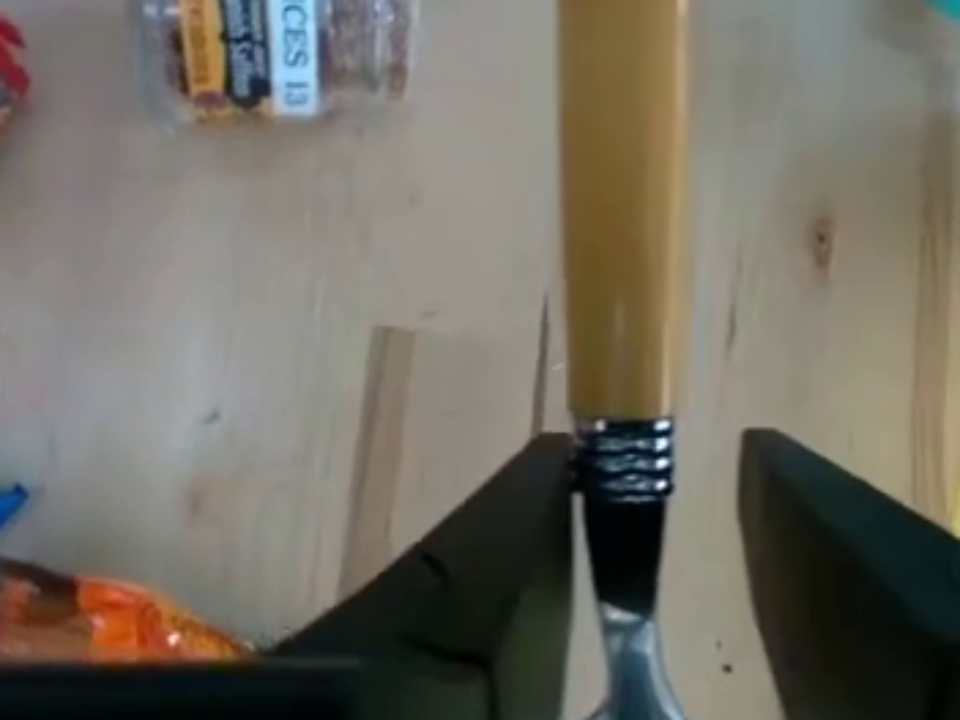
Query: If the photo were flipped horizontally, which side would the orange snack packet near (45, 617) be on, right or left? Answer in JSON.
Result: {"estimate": "right"}
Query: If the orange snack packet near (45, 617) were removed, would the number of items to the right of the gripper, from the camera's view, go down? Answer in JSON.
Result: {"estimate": "no"}
